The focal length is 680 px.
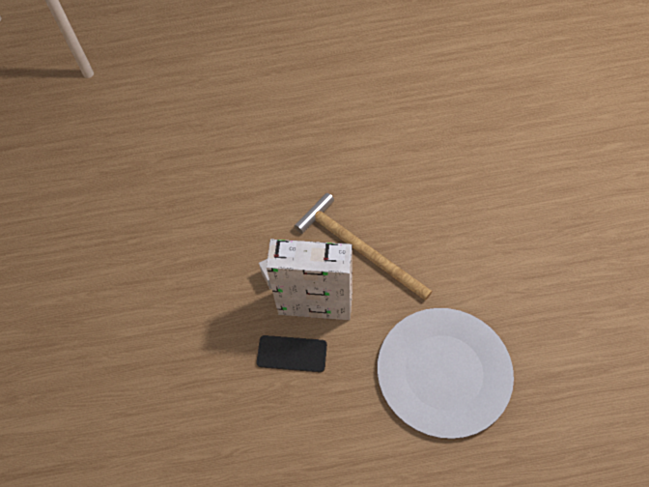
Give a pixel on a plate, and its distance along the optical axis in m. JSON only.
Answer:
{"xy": [445, 373], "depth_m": 1.373}

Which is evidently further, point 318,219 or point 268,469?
point 318,219

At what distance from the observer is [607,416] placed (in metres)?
1.325

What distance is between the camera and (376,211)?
1.562 m

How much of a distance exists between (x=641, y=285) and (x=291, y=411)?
78.0 centimetres

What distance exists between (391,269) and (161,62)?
34.16 inches

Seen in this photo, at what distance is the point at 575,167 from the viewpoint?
159.6 cm

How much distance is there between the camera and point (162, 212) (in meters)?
1.584

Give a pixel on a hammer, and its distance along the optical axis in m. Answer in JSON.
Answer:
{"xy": [358, 244], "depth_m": 1.495}

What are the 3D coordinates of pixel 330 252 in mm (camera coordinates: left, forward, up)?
(-12, 1256, -17)

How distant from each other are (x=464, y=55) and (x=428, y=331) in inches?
30.52

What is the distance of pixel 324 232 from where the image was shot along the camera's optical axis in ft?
5.056

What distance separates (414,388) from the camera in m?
1.360

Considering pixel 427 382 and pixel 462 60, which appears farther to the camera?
pixel 462 60

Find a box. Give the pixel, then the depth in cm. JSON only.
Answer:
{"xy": [311, 278], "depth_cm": 127.1}

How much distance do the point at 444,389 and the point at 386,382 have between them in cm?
11.6

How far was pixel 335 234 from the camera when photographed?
4.989 feet

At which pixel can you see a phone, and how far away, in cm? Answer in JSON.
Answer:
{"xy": [292, 354], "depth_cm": 139.9}

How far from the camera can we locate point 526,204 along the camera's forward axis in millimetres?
1555

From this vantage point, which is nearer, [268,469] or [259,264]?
[268,469]

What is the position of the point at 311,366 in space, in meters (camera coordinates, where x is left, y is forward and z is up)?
(0.027, 1.385, -0.252)
